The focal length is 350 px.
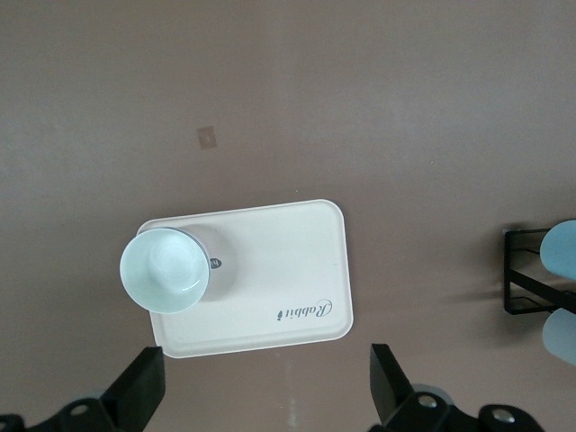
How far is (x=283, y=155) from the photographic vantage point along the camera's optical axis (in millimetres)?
506

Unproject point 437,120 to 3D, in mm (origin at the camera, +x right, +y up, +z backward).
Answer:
(213, 145, -503)

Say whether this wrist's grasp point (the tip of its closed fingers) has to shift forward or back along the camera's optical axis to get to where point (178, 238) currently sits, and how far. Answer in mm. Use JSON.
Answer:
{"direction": "forward", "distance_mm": 330}

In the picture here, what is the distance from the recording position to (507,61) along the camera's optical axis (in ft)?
1.613

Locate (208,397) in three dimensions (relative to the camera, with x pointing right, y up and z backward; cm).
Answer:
(-13.4, -28.9, -56.4)

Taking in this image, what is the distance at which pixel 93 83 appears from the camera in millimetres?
484

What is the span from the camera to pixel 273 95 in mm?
492

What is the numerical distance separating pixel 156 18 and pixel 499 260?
0.615m

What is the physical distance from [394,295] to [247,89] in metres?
0.379

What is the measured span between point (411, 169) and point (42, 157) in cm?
53.6

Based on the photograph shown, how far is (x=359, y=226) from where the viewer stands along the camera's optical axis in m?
0.526

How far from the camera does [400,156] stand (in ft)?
1.672

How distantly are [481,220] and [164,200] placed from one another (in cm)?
47.7

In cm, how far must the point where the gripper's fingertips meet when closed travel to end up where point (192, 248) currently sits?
36.4

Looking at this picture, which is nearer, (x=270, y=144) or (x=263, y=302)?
(x=270, y=144)

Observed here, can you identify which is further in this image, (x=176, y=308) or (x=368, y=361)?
(x=368, y=361)

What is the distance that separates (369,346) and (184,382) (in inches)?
11.92

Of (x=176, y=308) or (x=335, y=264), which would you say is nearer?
(x=176, y=308)

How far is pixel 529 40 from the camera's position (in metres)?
0.488

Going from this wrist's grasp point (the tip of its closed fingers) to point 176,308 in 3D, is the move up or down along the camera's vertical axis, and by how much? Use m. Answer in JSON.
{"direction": "down", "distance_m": 0.061}

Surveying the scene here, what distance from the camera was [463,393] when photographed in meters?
0.574

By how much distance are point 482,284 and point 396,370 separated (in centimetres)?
49.9

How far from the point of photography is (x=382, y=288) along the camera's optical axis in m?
0.542

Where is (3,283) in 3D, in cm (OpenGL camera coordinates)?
(-43.8, -9.6, -52.7)

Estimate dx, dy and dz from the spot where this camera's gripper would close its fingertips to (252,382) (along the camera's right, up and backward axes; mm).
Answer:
(-52, -200, -398)
